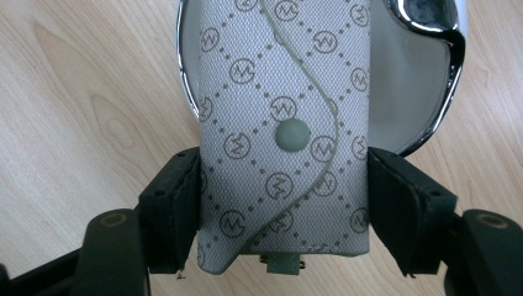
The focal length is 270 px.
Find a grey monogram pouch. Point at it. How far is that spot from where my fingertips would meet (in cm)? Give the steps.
Where the fingertips would meet: pixel (282, 163), depth ≈ 11.2 cm
Grey monogram pouch: pixel (284, 123), depth ≈ 8.4 cm
Ahead = object depth - fingertip depth = 8.4 - 11.2 = -2.8 cm
Right of the fingertips ≈ -0.2 cm
Down from the fingertips ≈ -1.4 cm
Distance = √(ahead² + right² + down²) = √((-2.8)² + (-0.2)² + (-1.4)²) = 3.1 cm
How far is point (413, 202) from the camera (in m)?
0.068
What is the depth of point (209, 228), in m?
0.086
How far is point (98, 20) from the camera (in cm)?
18.4
